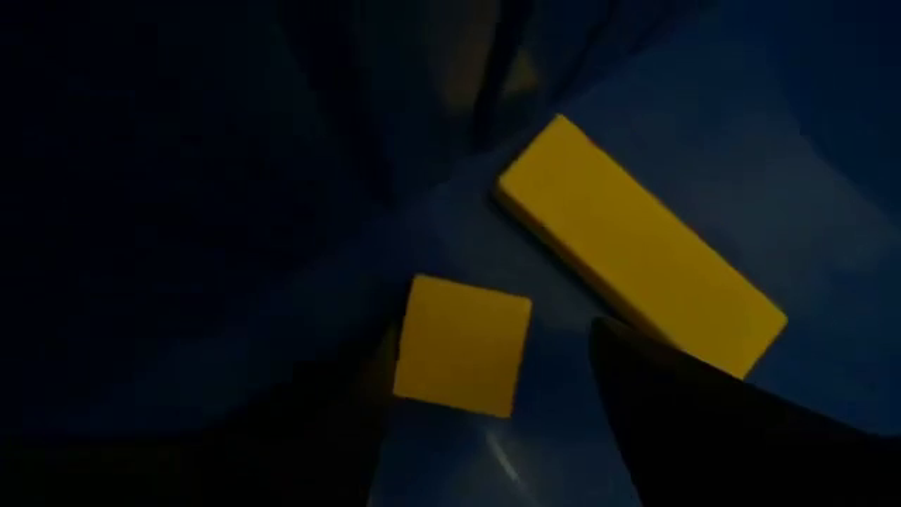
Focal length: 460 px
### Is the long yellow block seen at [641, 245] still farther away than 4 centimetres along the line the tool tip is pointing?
no

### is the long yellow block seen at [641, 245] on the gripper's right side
yes

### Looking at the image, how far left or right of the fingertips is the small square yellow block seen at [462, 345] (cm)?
My estimate is 0.8 centimetres to the left.

